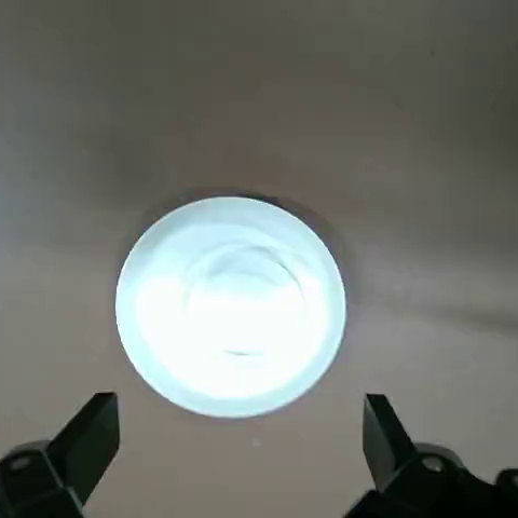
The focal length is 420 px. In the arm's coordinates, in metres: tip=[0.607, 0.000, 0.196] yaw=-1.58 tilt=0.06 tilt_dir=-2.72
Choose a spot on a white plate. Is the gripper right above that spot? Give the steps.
White plate: pixel (231, 301)
Spot straight below the gripper: (253, 282)
Error right in the picture ≈ -0.018 m
Error up in the picture ≈ -0.016 m
Picture right, in the arm's axes = (cos(yaw), sin(yaw)) = (cos(-1.58), sin(-1.58)) = (-0.009, -1.000)
Picture up, in the arm's axes = (-sin(yaw), cos(yaw)) = (1.000, -0.009)
Move = error right × picture right + error up × picture up = -0.018 × (-0.009, -1.000) + (-0.016) × (1.000, -0.009) = (-0.016, 0.018) m
New position = tip + move = (0.607, 0.000) + (-0.016, 0.018) = (0.591, 0.018) m
Length of the move = √((-0.016)² + 0.018²) = 0.024 m
Lined up (within 0.02 m)? 0.024 ≥ 0.02, so no
